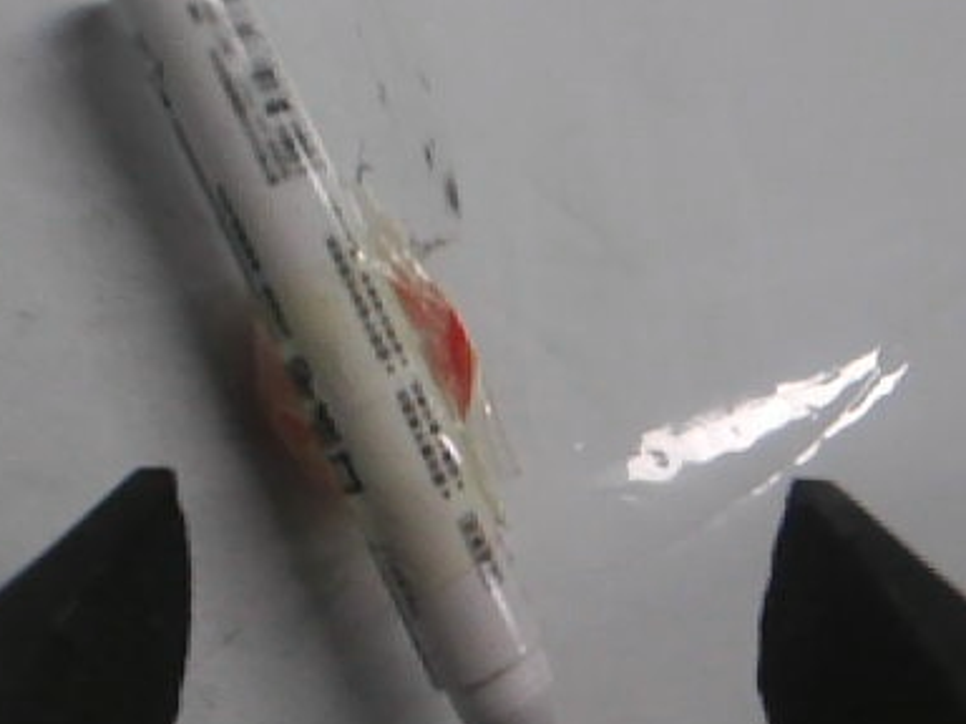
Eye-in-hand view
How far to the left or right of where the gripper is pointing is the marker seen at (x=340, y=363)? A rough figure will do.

17 mm to the left

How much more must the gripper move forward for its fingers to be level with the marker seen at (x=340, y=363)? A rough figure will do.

Around 40 mm

